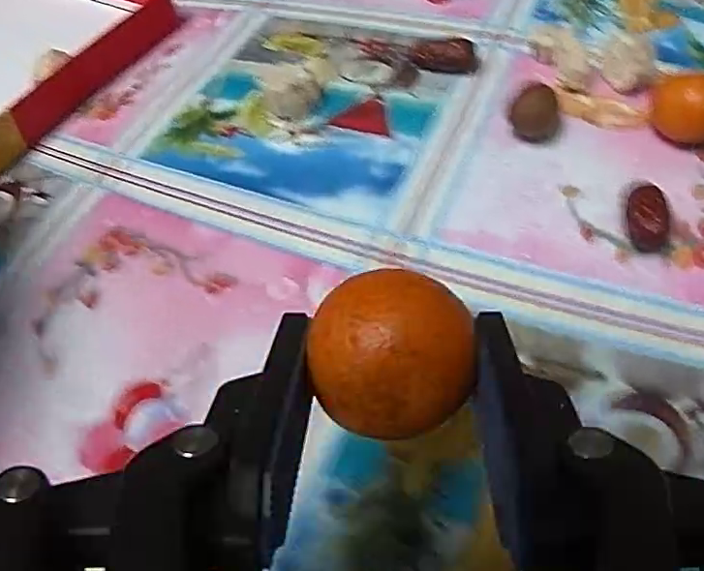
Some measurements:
Does the spot at pixel (276, 411) appear closer to the camera than the spot at pixel (297, 16) in this picture? Return JSON.
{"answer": true}
For my depth test, please say which of the spot at pixel (438, 451) and the spot at pixel (596, 513) is the farther object. Return JSON.
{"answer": "spot at pixel (438, 451)"}
Distance from the spot at pixel (297, 16) to the spot at pixel (438, 451), in centimeters? Return JSON.
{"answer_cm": 25.8}
Say the depth of the spot at pixel (665, 386). Measure in centimeters. Return JSON.
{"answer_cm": 17.0}
I want to know how far the spot at pixel (267, 447) is from the camera. Measure in centimeters. Return JSON.
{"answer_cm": 8.0}
what depth is the spot at pixel (154, 72) at
Measure in centimeters. Return JSON.
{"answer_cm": 30.5}
Judging from the image, how far is the spot at pixel (596, 513) from the spot at pixel (665, 386), in centimeters? Return JSON.
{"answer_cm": 12.6}
In three-dimensional space, how far apart are the spot at pixel (267, 447) and the spot at pixel (154, 72), in centimeters? Return JSON.
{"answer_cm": 28.3}
